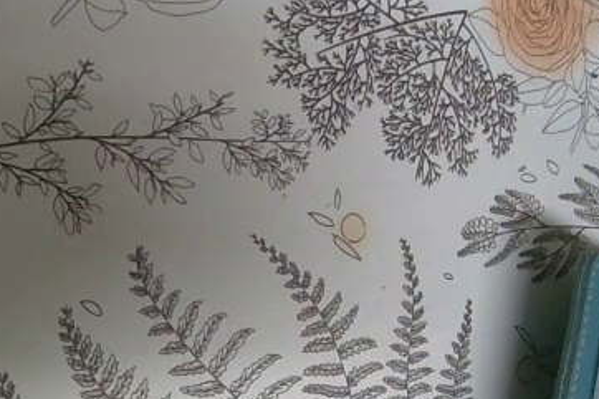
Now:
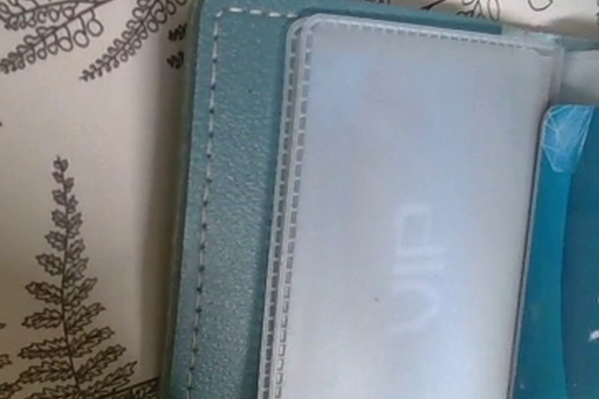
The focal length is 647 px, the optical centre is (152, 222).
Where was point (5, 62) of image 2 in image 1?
[460, 252]
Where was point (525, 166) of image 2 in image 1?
out of view
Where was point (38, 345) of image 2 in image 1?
[443, 386]
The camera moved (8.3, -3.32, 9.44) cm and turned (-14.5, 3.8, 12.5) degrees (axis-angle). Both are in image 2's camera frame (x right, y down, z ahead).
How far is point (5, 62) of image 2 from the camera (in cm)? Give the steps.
Same point in image 1: (460, 252)
Lens distortion: small
With the camera's turn undone = (460, 252) rotated by (14.5, -3.8, -12.5) degrees = (399, 25)
Parallax in x = 399 - 5 = 394 px
Pixels from centre = 399 - 152 = 247 px
Depth = (focal length * move right - pixels from centre * move ahead) / parallax = (647 * 8.3 - 247 * 9.44) / 394 = (5370.1 - 2331.68) / 394 = 3038.42 / 394 = 7.7 cm
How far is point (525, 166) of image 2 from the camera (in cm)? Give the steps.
Same point in image 1: out of view, so can't triangulate
Estimated depth ~ 10.5 cm
